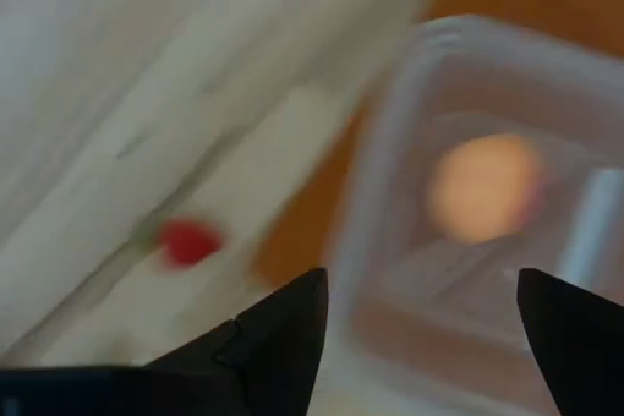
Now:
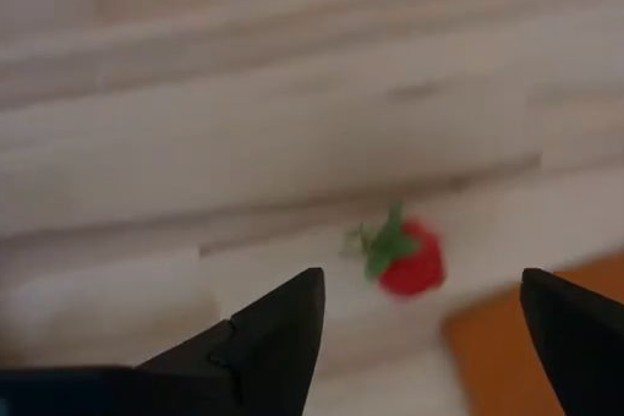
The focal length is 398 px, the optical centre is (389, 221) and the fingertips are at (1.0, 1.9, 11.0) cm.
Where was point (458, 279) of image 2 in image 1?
[235, 236]
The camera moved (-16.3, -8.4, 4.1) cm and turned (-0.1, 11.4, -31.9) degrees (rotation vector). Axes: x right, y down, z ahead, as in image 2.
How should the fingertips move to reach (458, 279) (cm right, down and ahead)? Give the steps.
Same point in image 1: (235, 236)
Lens distortion: small
Corrected for the turn = (235, 236) rotated by (0.1, -11.4, 31.9) degrees = (157, 122)
Parallax in x = 157 − 458 = -301 px
Pixels from centre = 157 − 389 = -232 px
Depth = (focal length × move right − pixels from centre × move ahead) ÷ parallax = (398 × (-16.3) − (-232) × 4.1) ÷ (-301) = (-6487.4 − (-951.2)) ÷ (-301) = -5536.2 ÷ (-301) = 18.4 cm
Right of the camera = (x − centre x) × depth ÷ focal length = (458 − 389) × 18.4 ÷ 398 = 3.2 cm
Down from the camera = (y − centre y) × depth ÷ focal length = (279 − 221) × 18.4 ÷ 398 = 2.7 cm
From the fingertips = (right, down, depth) − fingertips = (3.2, 2.7, 18.4) − (1.0, 1.9, 11.0) = (2.2, 0.8, 7.4) cm
Between the fingers? no
